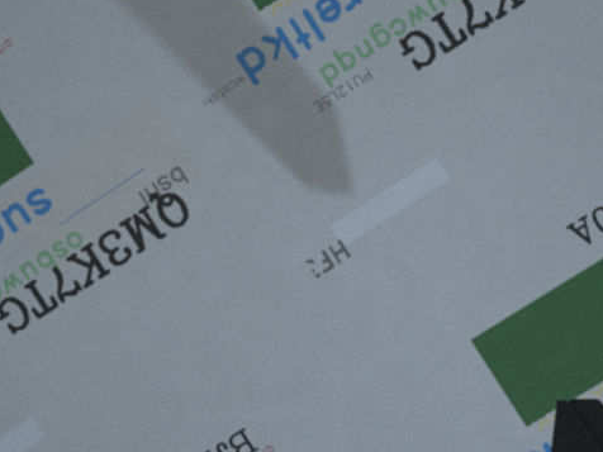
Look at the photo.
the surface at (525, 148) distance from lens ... 15 centimeters.
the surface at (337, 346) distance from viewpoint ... 16 centimeters.
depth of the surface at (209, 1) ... 16 centimeters.
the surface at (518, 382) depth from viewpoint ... 15 centimeters.
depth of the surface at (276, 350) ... 16 centimeters.
